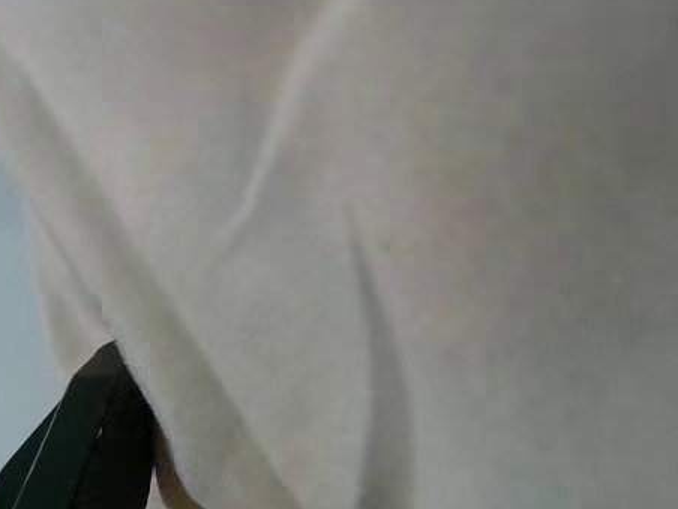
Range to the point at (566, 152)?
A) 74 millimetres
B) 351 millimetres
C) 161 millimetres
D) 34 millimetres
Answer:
A) 74 millimetres
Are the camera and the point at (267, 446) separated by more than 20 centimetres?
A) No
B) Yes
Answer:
A) No
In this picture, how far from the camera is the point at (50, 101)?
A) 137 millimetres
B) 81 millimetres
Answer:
B) 81 millimetres
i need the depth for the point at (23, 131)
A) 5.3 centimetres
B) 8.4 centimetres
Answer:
B) 8.4 centimetres
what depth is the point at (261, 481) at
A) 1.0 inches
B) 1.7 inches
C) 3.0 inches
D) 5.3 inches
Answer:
C) 3.0 inches
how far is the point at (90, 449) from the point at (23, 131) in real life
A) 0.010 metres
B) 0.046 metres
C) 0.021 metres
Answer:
B) 0.046 metres
